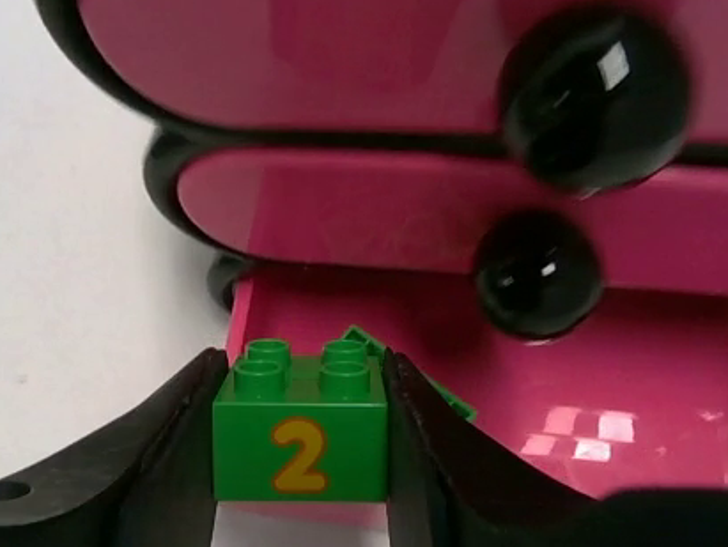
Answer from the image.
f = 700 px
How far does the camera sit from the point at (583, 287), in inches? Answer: It's 6.0 inches away.
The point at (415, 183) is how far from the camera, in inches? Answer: Its depth is about 6.3 inches.
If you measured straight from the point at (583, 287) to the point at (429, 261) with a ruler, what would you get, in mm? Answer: Approximately 47 millimetres.
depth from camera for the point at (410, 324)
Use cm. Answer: Looks like 24.6 centimetres.
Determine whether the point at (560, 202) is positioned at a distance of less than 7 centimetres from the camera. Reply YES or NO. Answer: NO.
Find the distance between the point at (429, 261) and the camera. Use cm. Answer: 18.8 centimetres from the camera.
